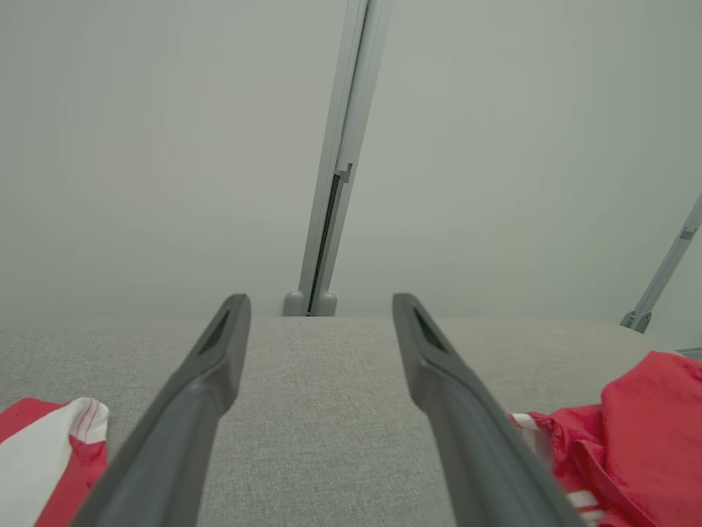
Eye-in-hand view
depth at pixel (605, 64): 75.7 cm
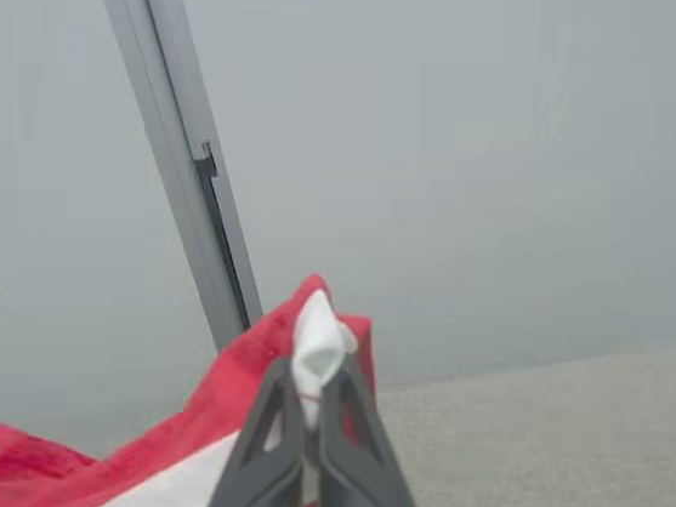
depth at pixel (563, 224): 66.9 cm
